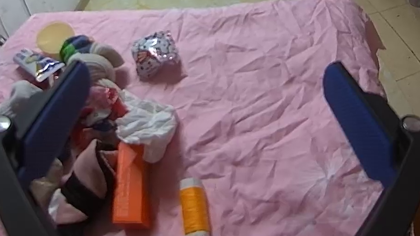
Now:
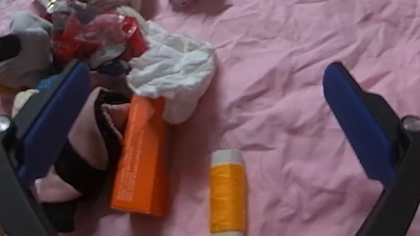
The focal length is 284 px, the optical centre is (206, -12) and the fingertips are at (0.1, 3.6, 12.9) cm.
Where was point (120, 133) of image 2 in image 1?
[113, 170]
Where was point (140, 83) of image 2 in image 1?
[126, 135]
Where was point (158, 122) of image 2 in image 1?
[140, 162]
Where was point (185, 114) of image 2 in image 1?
[158, 156]
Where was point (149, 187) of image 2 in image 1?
[139, 206]
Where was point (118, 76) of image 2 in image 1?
[107, 131]
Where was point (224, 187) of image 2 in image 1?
[191, 202]
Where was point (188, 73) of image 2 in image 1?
[158, 127]
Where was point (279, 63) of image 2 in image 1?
[223, 118]
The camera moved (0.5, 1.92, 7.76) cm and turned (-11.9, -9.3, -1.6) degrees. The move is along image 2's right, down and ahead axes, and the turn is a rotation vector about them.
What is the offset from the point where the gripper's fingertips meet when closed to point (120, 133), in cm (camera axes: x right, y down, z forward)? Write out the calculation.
Same point in image 1: (113, 170)
Lens distortion: too large to triangulate
Estimated depth ≈ 14.9 cm
Right of the camera ≈ -5.2 cm
Down from the camera ≈ 8.7 cm
From the fingertips = (right, down, depth) - fingertips = (-5.2, 8.7, 14.9) - (0.1, 3.6, 12.9) = (-5.3, 5.1, 2.0) cm
Between the fingers? no
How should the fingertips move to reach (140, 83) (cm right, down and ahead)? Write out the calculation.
Same point in image 1: (126, 135)
Lens distortion: too large to triangulate
Estimated depth ≈ 15.4 cm
Right of the camera ≈ -3.8 cm
Down from the camera ≈ 5.5 cm
From the fingertips = (right, down, depth) - fingertips = (-3.8, 5.5, 15.4) - (0.1, 3.6, 12.9) = (-3.9, 1.9, 2.5) cm
Between the fingers? no
